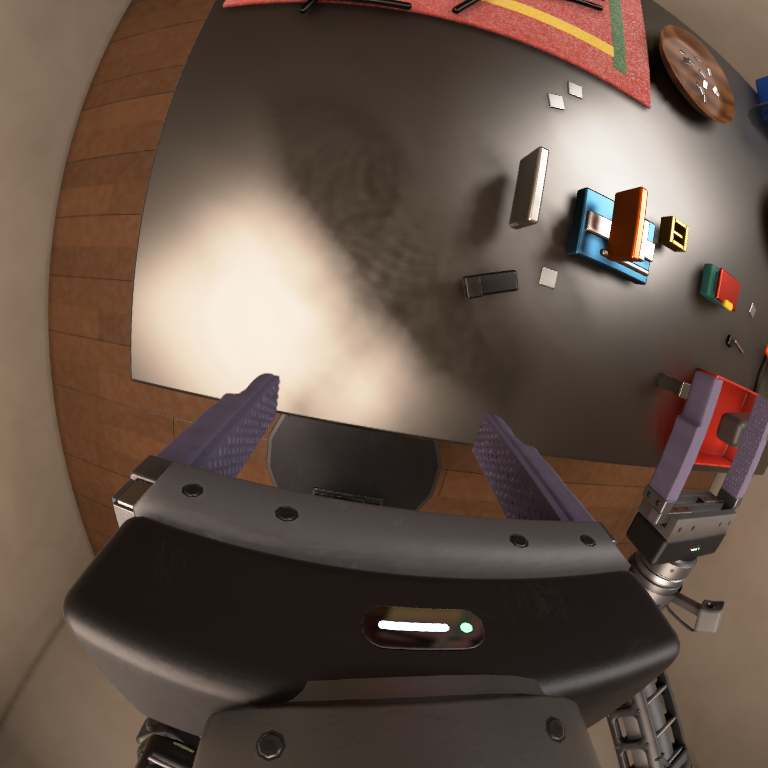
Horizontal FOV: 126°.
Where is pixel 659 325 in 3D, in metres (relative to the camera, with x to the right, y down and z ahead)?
(0.451, -0.096, 0.440)

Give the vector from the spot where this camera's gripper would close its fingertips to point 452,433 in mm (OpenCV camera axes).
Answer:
(99, 53, 297)

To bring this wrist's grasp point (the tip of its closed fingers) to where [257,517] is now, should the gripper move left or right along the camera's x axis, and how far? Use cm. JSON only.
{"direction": "left", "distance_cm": 2.2}

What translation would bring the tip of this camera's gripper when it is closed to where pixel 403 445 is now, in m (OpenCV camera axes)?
(0.064, 0.179, 0.912)

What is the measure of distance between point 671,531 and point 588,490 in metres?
1.60

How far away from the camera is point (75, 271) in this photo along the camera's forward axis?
1.09 metres

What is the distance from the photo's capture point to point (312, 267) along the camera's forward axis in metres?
0.41

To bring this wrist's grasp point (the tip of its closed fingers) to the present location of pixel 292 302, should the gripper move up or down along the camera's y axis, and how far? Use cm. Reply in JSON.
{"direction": "up", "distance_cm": 12.0}

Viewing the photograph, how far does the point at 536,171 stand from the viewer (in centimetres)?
30.1

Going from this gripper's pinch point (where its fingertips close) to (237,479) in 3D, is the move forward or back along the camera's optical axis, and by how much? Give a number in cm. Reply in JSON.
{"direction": "back", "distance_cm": 11.5}

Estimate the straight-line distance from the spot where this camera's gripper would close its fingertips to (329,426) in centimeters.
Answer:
90.8

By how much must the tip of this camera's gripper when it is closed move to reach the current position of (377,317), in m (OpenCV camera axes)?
(-0.006, -0.100, 0.246)

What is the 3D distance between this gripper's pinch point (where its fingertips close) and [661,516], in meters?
0.23

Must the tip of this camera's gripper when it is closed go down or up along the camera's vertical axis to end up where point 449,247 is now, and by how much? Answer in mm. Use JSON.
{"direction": "up", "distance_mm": 187}

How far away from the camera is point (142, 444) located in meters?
1.35

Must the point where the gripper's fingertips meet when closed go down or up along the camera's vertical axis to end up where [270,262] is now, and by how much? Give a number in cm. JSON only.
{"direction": "up", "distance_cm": 17.0}

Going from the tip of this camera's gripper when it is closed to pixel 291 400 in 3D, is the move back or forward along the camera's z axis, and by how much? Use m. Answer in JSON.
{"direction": "forward", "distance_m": 0.275}

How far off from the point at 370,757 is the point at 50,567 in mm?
2459

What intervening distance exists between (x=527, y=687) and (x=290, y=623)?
35 millimetres

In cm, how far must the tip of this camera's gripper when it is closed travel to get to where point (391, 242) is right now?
28.9
